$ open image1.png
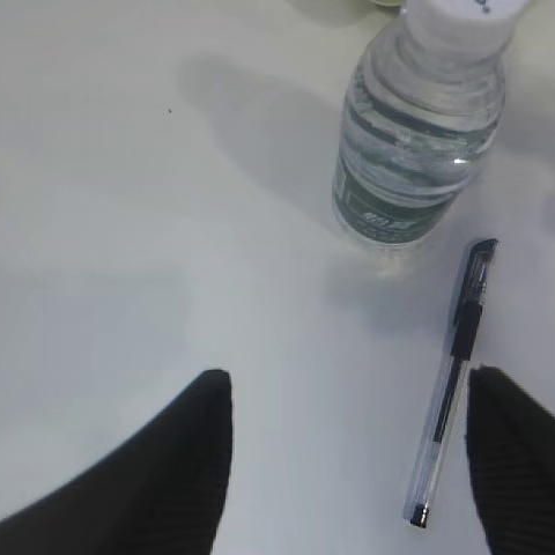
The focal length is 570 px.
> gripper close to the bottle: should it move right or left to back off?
left
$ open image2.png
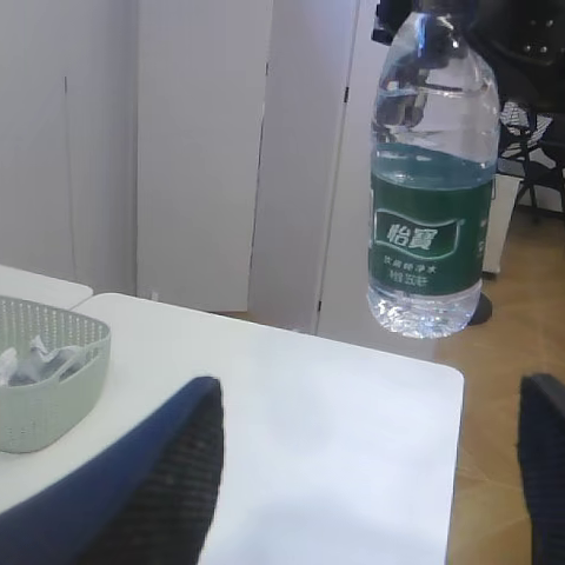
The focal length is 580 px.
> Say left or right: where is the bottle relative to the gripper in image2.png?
right
